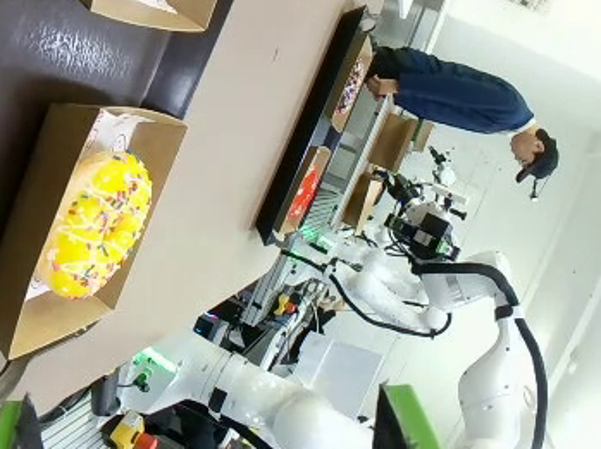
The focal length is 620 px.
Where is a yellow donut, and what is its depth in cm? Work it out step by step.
Position in the image: (109, 191)
Opposite edges: (69, 299), (127, 153)
Size in the image = √((127 − 69)² + (299 − 153)²) = 157 px
Physical size ≈ 9.5 cm
Distance = focal length × physical size ÷ size in the image = 620 × 9.5 ÷ 157 = 37.5 cm
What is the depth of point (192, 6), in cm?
36.6
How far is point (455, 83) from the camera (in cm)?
258.0
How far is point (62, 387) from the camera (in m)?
0.507
